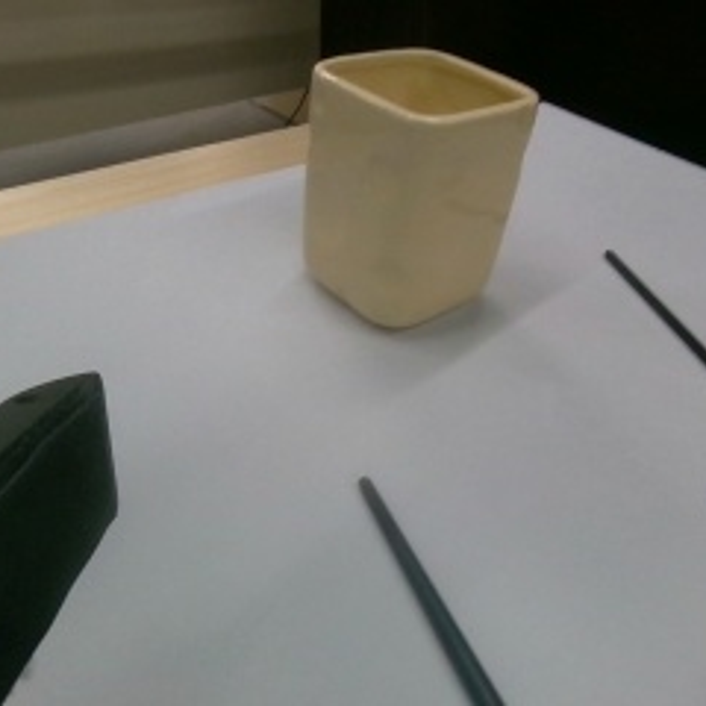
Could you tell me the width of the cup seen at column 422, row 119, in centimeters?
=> About 9.7 cm.
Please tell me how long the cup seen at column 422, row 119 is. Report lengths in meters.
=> About 0.138 m.
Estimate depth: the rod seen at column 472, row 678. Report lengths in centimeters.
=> About 19.0 cm.
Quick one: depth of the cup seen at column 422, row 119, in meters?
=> About 0.246 m.
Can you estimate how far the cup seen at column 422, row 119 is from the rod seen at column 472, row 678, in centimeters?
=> About 19.6 cm.
